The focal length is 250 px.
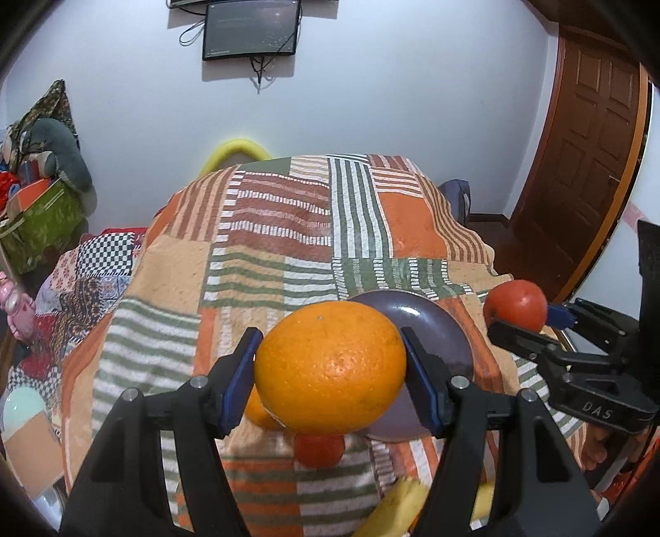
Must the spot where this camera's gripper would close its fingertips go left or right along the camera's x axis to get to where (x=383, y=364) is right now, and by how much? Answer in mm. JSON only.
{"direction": "right", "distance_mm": 20}

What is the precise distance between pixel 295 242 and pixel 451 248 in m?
0.294

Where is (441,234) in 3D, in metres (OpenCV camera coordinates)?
(0.228, -0.068, 0.487)

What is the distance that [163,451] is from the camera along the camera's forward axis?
161mm

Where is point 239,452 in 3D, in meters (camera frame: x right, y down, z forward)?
(-0.090, 0.181, 0.187)

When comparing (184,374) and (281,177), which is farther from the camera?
(281,177)

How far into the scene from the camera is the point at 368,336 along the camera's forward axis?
93 millimetres

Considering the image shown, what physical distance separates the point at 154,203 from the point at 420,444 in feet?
4.770

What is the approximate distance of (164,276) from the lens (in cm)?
30.1

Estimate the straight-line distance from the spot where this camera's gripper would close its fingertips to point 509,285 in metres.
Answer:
0.124

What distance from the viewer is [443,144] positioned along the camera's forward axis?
1.290m

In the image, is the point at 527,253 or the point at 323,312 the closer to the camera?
the point at 323,312

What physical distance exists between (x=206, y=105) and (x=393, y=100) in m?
0.906

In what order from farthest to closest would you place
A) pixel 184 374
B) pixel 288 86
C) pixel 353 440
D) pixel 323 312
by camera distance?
pixel 288 86
pixel 184 374
pixel 353 440
pixel 323 312

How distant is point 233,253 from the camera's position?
0.351 meters

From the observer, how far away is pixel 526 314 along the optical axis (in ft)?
0.410

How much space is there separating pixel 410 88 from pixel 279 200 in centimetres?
111.3

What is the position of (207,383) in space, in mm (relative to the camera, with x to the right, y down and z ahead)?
(-41, 39, 71)

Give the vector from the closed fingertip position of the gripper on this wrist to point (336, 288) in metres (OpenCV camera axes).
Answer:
(0.008, -0.003, 0.243)

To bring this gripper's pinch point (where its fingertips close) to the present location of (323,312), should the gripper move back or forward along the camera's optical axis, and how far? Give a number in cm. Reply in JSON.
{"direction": "back", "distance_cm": 2.8}

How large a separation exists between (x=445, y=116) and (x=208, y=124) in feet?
4.131

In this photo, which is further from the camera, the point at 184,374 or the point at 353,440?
the point at 184,374

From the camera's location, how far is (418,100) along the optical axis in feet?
3.535

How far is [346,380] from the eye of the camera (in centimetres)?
8.2

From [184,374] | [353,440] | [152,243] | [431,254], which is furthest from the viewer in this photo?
[431,254]

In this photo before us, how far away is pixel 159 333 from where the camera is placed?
0.252 meters

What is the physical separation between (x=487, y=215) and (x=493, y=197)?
0.172m
